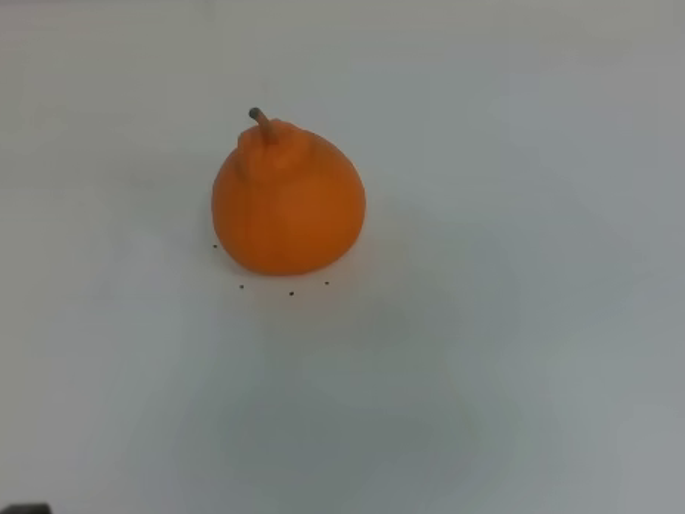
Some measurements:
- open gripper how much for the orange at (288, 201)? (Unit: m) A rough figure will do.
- 0.08 m or so.
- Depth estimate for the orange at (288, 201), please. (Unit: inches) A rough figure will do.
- About 18 in from the camera.
